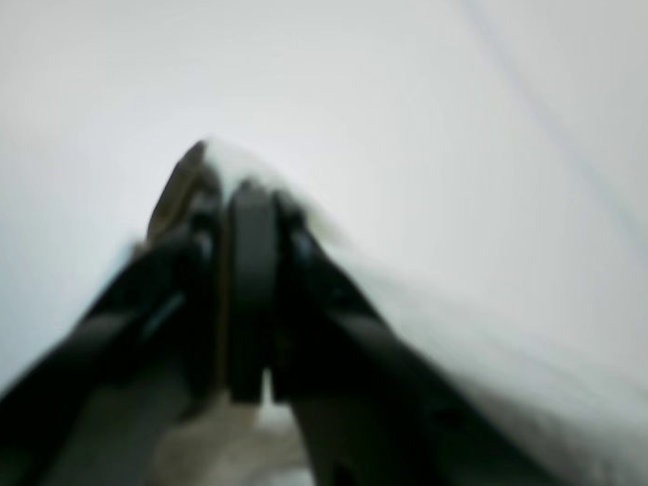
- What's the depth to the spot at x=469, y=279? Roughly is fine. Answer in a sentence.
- Seen from the camera, the spot at x=469, y=279 lies at a depth of 9 inches.
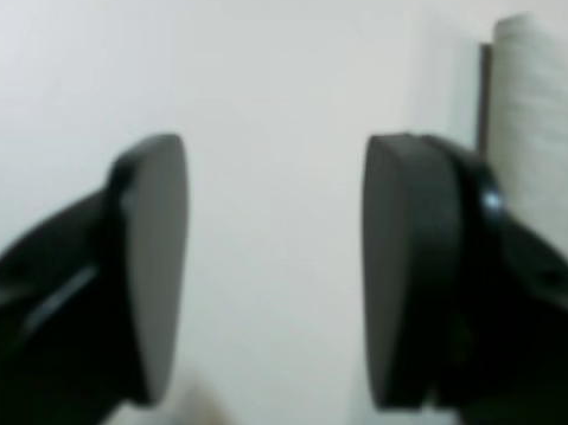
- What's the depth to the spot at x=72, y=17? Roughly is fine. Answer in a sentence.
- Seen from the camera, the spot at x=72, y=17 lies at a depth of 6 inches.
